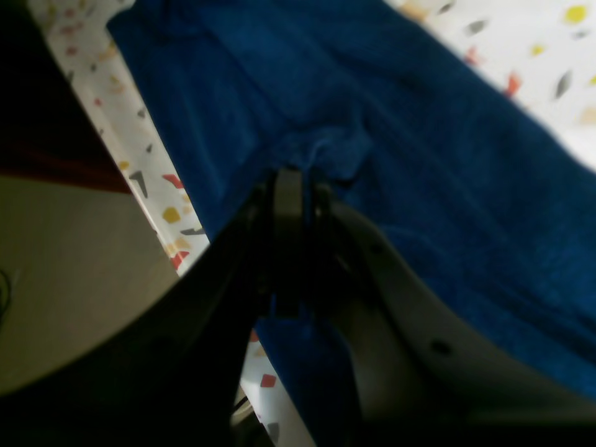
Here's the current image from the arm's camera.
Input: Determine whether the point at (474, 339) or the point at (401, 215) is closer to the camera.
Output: The point at (474, 339).
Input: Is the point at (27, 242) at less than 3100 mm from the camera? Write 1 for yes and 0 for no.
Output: 1
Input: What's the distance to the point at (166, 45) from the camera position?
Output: 263 mm.
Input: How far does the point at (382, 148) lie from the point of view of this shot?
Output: 190 mm.
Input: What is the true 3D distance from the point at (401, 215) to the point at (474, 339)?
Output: 127 mm.
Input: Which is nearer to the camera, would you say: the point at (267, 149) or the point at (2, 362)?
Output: The point at (267, 149).
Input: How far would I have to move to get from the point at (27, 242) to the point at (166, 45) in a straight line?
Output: 1696 mm.
